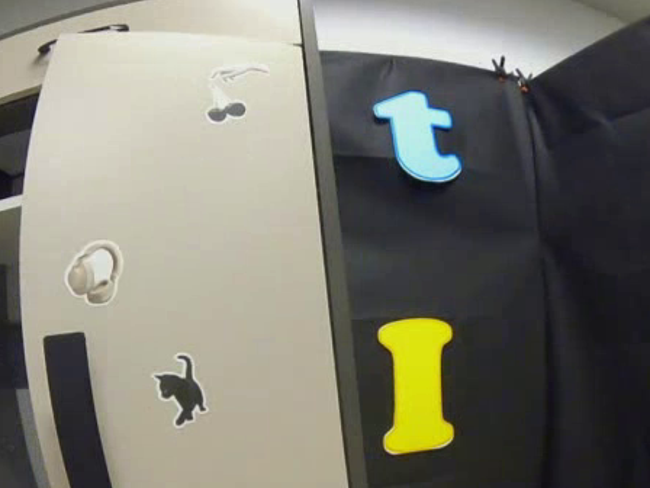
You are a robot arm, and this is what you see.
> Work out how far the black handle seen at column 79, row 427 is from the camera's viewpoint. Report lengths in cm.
28.5
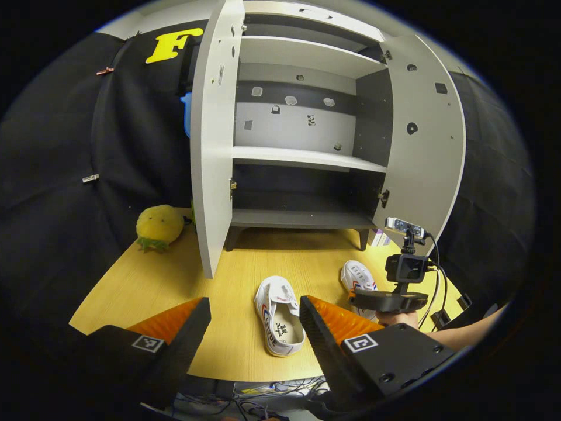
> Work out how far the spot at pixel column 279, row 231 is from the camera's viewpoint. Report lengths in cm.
66.9
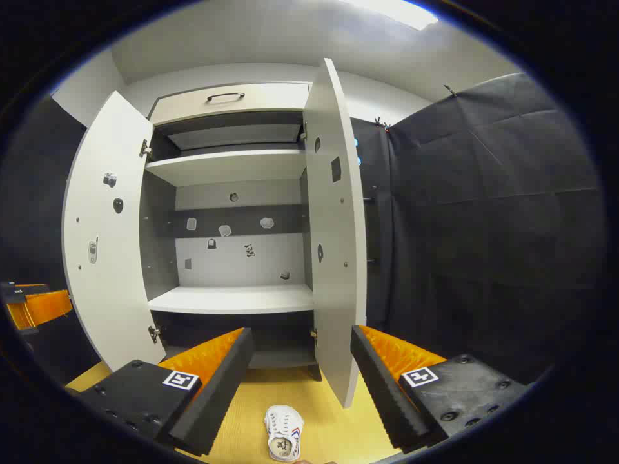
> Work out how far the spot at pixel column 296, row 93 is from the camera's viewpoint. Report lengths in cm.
52.8
